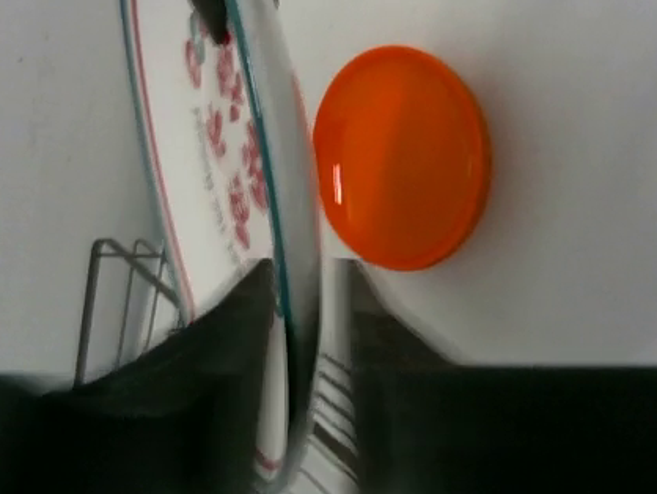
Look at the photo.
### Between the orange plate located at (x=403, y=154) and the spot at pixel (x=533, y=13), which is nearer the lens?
the spot at pixel (x=533, y=13)

